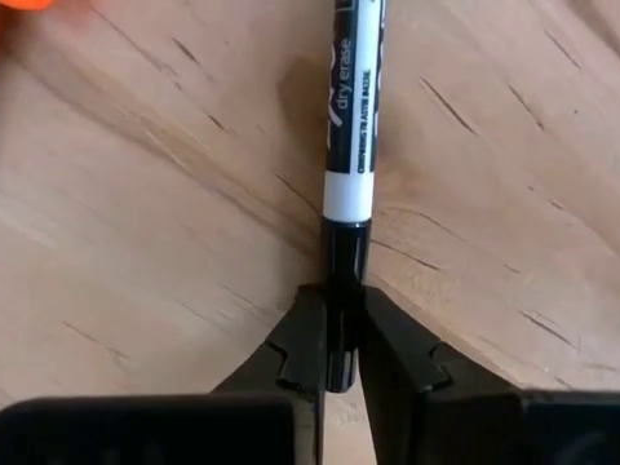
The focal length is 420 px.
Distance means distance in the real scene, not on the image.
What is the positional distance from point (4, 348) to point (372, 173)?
0.326 feet

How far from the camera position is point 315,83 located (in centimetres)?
9.1

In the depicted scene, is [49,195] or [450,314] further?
[450,314]

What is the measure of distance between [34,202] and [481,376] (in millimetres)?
96

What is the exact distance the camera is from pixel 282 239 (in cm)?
10.1

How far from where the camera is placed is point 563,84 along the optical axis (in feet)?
0.313

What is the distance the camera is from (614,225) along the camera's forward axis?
0.357 feet

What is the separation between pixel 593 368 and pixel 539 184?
62 mm

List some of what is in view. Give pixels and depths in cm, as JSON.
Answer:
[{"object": "white dry-erase marker", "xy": [349, 105], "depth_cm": 8.4}]

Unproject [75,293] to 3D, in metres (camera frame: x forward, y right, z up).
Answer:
(0.100, -0.056, -0.015)

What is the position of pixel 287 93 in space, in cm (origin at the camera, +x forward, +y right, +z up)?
(9.1, -0.5, 3.0)

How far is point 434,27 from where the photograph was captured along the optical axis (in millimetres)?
89

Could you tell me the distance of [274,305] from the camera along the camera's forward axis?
4.21 inches

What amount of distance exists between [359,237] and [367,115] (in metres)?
0.026

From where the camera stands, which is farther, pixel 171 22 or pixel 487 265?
pixel 487 265

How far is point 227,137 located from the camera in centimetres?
9.2

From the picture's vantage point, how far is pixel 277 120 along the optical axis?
0.093 metres
